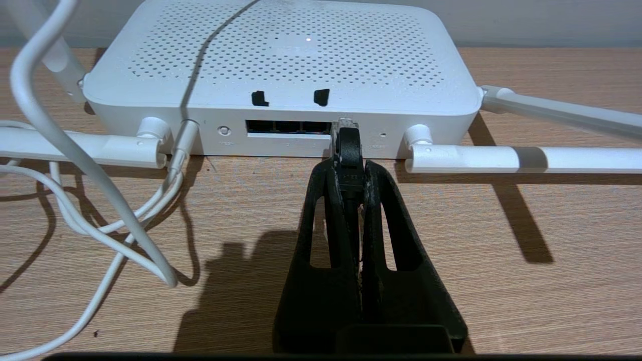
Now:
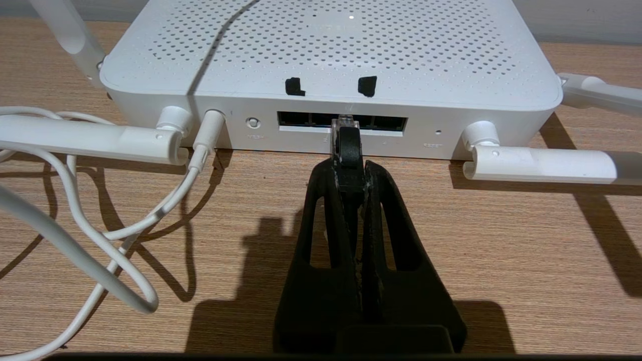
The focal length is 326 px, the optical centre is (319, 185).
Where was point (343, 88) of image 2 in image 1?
[301, 99]
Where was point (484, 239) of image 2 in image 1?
[425, 223]
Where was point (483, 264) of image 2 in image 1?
[424, 243]
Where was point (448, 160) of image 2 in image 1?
[393, 159]
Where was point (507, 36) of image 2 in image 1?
[437, 55]
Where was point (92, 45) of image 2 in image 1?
[73, 63]
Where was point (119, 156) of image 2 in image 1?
[104, 161]
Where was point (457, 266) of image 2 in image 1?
hidden
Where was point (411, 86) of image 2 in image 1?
[359, 97]
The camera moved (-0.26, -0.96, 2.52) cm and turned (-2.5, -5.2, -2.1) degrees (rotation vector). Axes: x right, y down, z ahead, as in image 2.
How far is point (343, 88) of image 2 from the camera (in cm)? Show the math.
Match in image 1: (301, 99)
Lens distortion: small
Corrected for the turn = (301, 99) rotated by (2.5, 5.2, 2.1) degrees = (334, 84)
Shift in x = 334 - 343 = -9 px, too small to triangulate
Depth ≈ 15.0 cm
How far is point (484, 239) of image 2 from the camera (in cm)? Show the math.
Match in image 1: (425, 223)
Lens distortion: small
Corrected for the turn = (425, 223) rotated by (2.5, 5.2, 2.1) degrees = (457, 214)
Shift in x = 457 - 484 = -27 px
Pixels from centre = 457 - 319 = 138 px
Depth = (focal length * move right - pixels from centre * move ahead) / shift = (326 * (-0.26) - 138 * 2.52) / (-27) = (-84.76 - 347.76) / (-27) = -432.52 / (-27) = 16.0 cm
